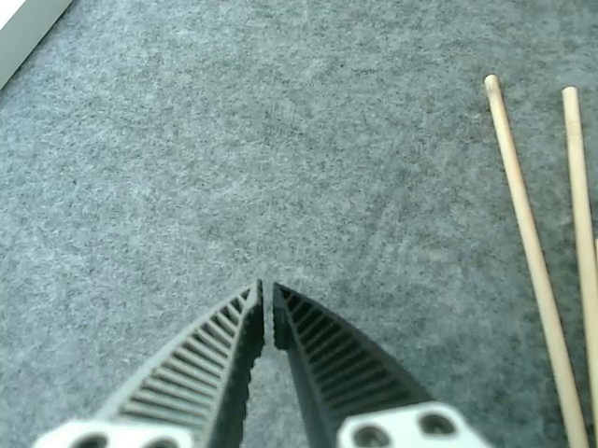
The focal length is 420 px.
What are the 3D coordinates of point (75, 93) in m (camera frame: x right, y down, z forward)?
(-0.125, -0.073, 0.238)

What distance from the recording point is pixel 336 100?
0.694ft

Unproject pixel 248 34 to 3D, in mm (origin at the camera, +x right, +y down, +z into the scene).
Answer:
(-28, -107, 237)

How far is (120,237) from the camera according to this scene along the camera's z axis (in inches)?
7.86

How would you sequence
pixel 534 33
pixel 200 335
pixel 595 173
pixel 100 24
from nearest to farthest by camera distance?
pixel 200 335, pixel 595 173, pixel 534 33, pixel 100 24

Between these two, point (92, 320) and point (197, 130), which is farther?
point (197, 130)

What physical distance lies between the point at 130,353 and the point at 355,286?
9.8 centimetres

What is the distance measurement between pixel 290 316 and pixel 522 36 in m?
0.190

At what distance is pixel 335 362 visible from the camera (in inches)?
3.81

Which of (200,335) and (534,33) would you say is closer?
(200,335)

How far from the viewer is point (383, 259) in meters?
0.178

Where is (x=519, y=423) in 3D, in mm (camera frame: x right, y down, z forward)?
(78, 70, 149)

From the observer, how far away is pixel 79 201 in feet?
0.691

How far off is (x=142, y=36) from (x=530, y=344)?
251 millimetres

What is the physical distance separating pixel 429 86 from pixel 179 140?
0.417 feet

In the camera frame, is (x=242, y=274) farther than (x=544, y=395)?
Yes

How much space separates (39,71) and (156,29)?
7.3cm

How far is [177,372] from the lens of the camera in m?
0.093

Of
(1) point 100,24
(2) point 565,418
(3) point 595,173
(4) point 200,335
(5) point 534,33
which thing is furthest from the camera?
(1) point 100,24

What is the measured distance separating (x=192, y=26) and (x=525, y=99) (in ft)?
0.599

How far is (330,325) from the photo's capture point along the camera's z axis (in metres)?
0.110

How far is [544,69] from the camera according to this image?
20.2 cm

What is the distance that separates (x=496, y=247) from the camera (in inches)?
6.83
